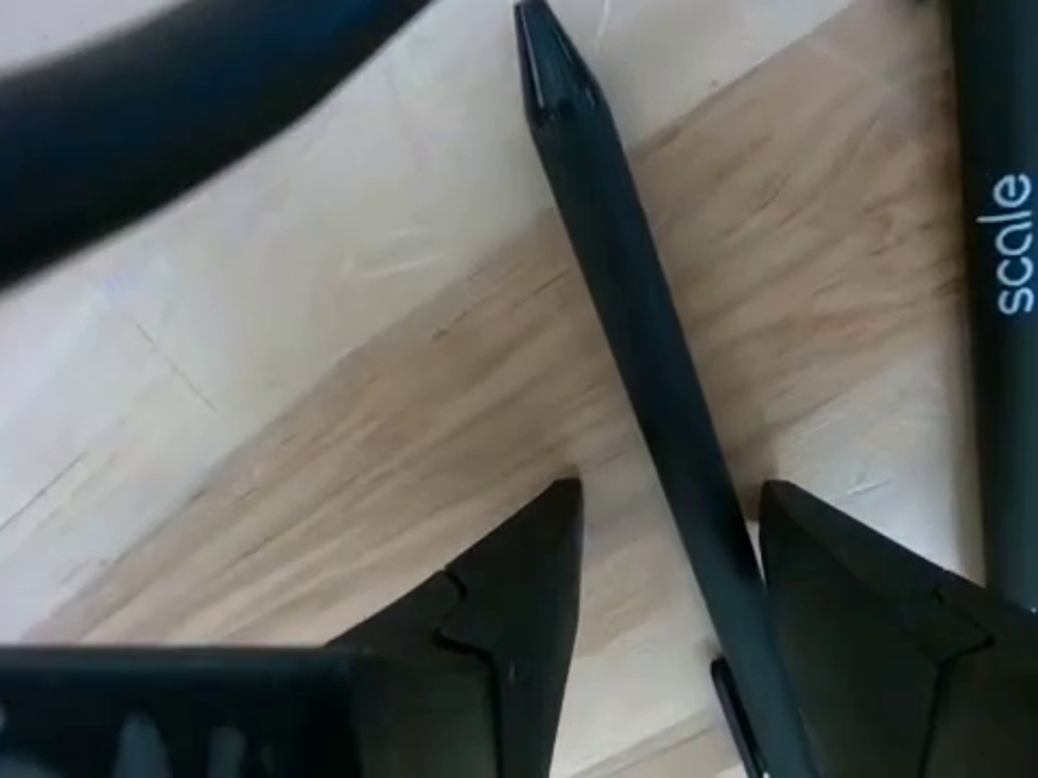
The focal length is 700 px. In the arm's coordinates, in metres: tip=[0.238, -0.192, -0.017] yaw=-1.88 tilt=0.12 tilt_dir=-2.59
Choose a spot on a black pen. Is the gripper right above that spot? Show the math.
Black pen: at (649, 390)
Where the gripper would land: (675, 518)
Error right in the picture ≈ -0.005 m
Error up in the picture ≈ 0.025 m
Picture right, in the arm's axes = (cos(yaw), sin(yaw)) = (cos(-1.88), sin(-1.88)) = (-0.304, -0.953)
Picture up, in the arm's axes = (-sin(yaw), cos(yaw)) = (0.953, -0.304)
Move = error right × picture right + error up × picture up = -0.005 × (-0.304, -0.953) + 0.025 × (0.953, -0.304) = (0.025, -0.003) m
New position = tip + move = (0.238, -0.192) + (0.025, -0.003) = (0.263, -0.195) m
Distance to move = √(0.025² + (-0.003)²) = 0.025 m
Lined up (within 0.02 m)? 0.025 ≥ 0.02, so no
